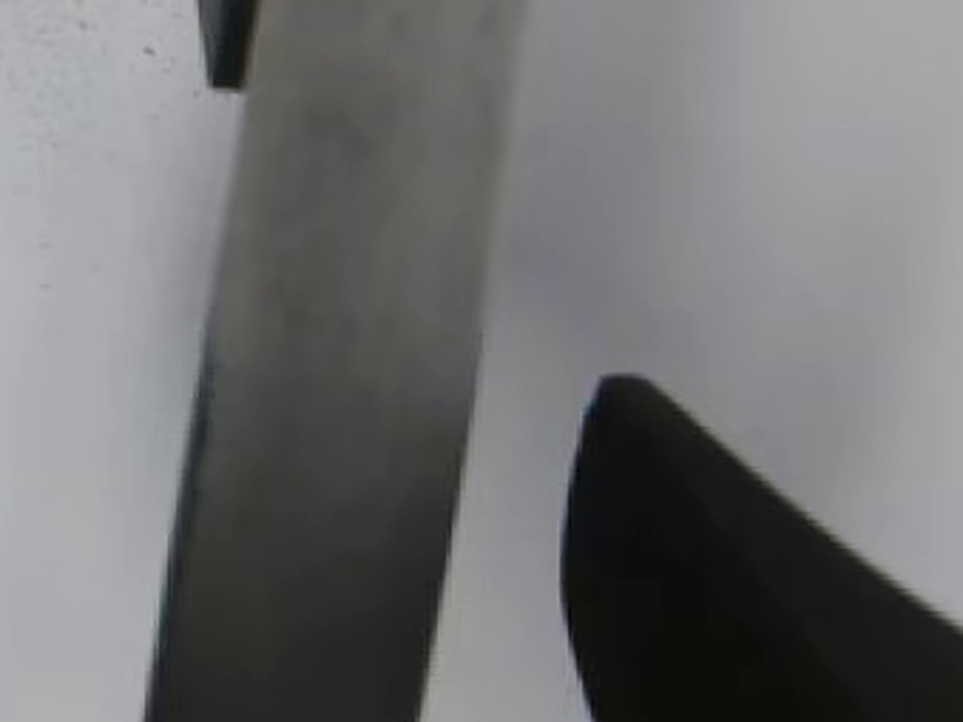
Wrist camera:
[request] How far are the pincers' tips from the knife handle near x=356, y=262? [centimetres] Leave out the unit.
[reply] 4.2
